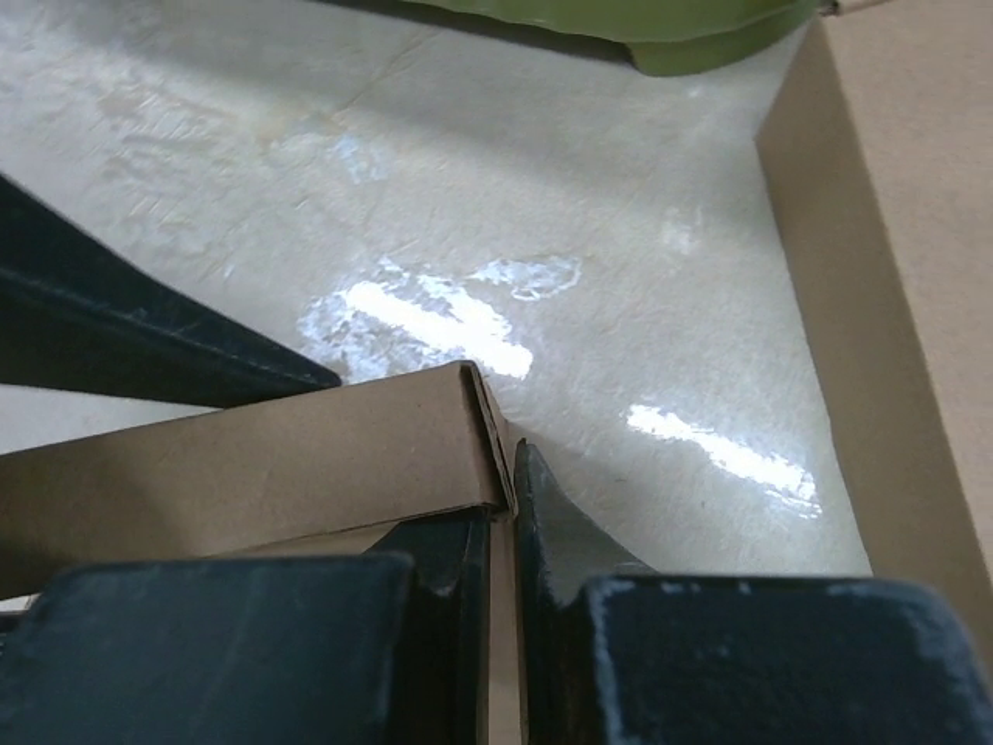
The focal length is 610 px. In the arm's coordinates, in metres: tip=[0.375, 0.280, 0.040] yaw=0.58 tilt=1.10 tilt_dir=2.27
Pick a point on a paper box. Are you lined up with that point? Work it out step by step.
Paper box: pixel (249, 458)
Spot straight below the gripper: (503, 455)
Error right in the image ≈ -0.026 m
Error up in the image ≈ -0.005 m
Image right, in the arm's axes = (cos(yaw), sin(yaw)) = (cos(0.58), sin(0.58)) = (0.836, 0.548)
Image up, in the arm's axes = (-sin(yaw), cos(yaw)) = (-0.548, 0.836)
Move = error right * image right + error up * image up = -0.026 * (0.836, 0.548) + (-0.005) * (-0.548, 0.836) = (-0.019, -0.018) m
New position = tip + move = (0.375, 0.280) + (-0.019, -0.018) = (0.356, 0.262) m
Length of the move = sqrt((-0.019)^2 + (-0.018)^2) = 0.026 m
Lined up (within 0.02 m)? 0.026 >= 0.02, so no
